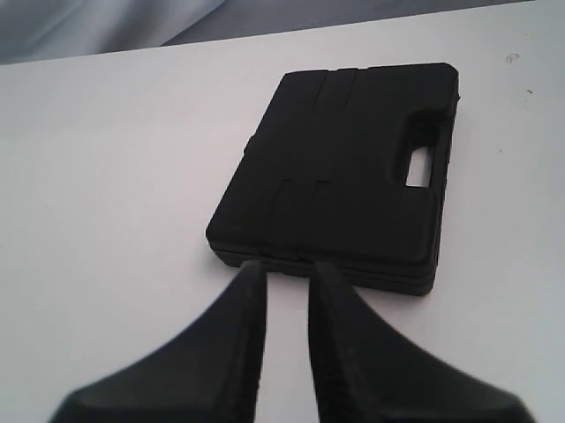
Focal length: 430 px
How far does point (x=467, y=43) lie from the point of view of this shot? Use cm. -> 60.0cm
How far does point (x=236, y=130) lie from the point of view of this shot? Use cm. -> 61.7cm
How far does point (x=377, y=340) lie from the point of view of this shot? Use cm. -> 7.6cm
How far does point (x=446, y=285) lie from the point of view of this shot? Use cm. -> 38.7cm
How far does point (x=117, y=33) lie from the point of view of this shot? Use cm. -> 114.5cm
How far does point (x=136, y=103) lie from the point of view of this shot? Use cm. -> 74.1cm
